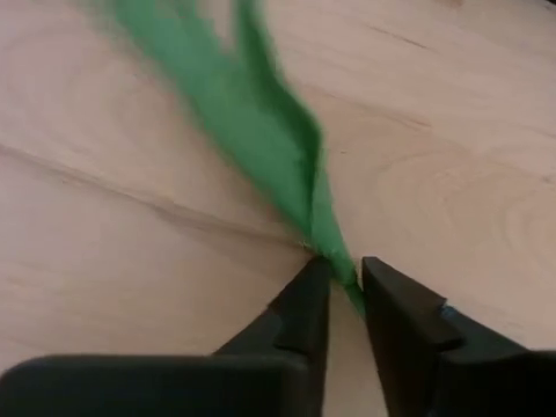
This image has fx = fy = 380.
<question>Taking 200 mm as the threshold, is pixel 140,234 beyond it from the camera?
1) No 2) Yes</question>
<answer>1</answer>
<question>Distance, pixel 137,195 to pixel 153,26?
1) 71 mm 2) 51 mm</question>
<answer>2</answer>
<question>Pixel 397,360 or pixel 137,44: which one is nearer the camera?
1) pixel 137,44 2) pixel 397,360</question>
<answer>2</answer>
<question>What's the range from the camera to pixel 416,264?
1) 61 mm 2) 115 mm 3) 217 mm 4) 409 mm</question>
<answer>2</answer>
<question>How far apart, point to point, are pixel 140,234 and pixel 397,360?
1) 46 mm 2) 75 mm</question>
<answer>2</answer>
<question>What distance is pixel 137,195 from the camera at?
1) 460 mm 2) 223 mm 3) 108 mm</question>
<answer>3</answer>
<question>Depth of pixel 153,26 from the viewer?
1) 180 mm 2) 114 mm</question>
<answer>2</answer>
